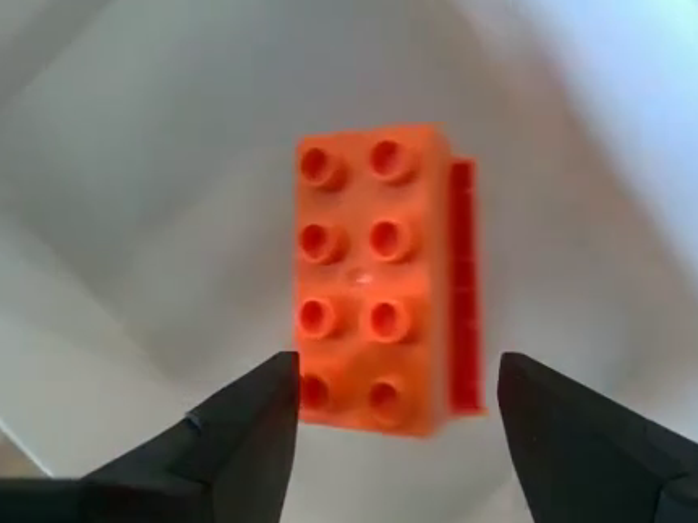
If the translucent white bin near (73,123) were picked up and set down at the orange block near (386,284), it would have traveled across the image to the right.
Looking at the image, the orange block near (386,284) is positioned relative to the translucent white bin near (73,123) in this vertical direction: down.
